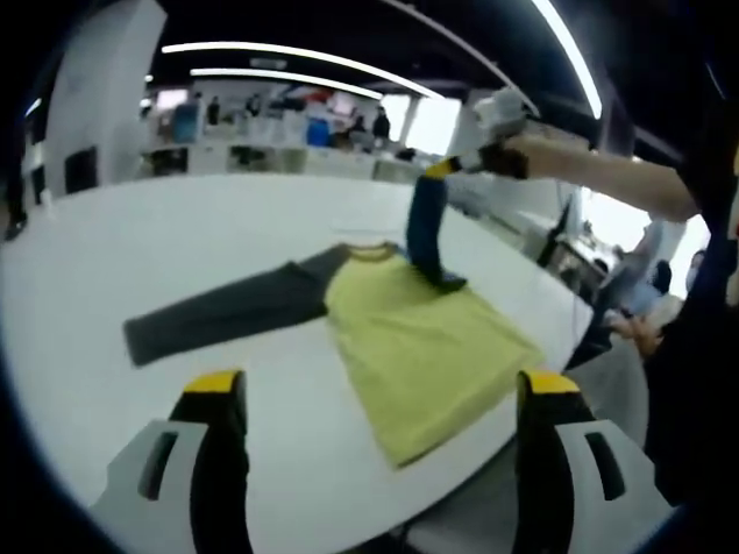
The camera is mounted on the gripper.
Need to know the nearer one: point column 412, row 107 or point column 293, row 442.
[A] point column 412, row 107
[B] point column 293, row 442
B
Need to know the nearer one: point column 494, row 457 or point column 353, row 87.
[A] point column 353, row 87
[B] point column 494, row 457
B
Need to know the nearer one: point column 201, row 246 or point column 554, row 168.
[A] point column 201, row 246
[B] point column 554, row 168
B
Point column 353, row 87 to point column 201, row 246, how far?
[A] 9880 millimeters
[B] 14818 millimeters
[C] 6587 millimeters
C
